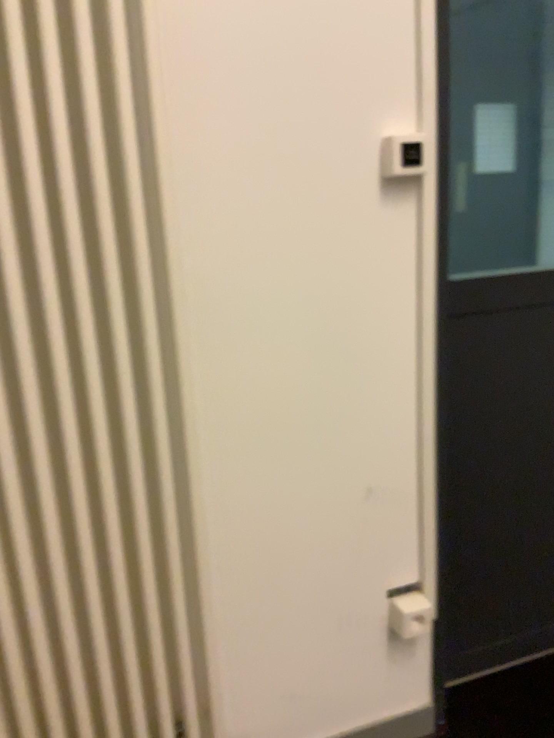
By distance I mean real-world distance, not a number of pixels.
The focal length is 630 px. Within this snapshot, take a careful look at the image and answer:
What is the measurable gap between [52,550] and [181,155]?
0.68m

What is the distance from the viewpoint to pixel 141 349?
3.41ft

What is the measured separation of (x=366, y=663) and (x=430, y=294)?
2.68 feet

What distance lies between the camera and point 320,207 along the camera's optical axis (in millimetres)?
1132

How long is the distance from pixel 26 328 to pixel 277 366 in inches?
17.4

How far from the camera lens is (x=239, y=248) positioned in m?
1.10

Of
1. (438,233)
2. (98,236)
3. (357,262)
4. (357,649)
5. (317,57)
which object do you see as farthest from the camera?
(357,649)

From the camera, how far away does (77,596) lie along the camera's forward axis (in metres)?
1.08

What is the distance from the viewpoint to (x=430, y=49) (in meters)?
1.12

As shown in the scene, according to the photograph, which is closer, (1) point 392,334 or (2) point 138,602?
(2) point 138,602

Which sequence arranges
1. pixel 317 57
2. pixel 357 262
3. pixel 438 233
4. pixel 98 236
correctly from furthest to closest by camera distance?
pixel 438 233 > pixel 357 262 > pixel 317 57 > pixel 98 236

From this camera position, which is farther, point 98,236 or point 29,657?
point 29,657

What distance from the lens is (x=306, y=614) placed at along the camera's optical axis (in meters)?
1.31

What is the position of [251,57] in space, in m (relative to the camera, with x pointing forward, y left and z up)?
(1.04, 0.04, 0.50)

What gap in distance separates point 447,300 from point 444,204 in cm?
20

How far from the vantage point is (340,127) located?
1.11 metres

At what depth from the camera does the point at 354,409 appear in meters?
1.24

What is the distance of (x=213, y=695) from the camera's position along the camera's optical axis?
1.25 m

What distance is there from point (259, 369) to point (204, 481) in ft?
0.76

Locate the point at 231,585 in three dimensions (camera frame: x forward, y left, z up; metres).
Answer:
(1.23, 0.09, -0.44)

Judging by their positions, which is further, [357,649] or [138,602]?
[357,649]

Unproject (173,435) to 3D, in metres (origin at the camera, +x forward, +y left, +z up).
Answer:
(1.07, 0.18, -0.13)

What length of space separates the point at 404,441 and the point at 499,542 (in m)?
0.50
